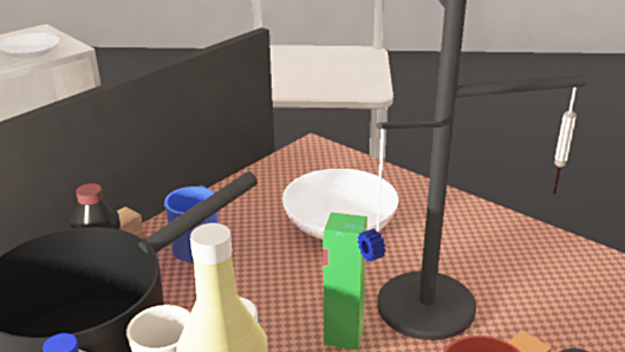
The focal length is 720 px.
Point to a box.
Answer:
(344, 280)

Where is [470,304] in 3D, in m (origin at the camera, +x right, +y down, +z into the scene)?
(0.204, 0.165, 0.907)

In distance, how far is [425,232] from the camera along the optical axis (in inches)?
33.77

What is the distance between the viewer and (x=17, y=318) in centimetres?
88.0

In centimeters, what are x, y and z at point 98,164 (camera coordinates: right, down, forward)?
(-33.5, -1.7, 114.1)

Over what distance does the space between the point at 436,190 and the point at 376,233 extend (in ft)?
0.543

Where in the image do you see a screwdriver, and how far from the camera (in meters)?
[564,143], 0.799 meters

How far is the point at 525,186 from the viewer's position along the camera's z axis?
2.444 m

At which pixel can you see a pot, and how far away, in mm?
[78, 297], 933 mm

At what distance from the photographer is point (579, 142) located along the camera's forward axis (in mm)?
2719

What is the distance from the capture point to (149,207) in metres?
1.253

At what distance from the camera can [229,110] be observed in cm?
132.9

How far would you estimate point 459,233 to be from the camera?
106.9 cm

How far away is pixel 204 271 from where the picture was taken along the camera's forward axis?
550mm

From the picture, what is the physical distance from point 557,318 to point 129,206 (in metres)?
0.709
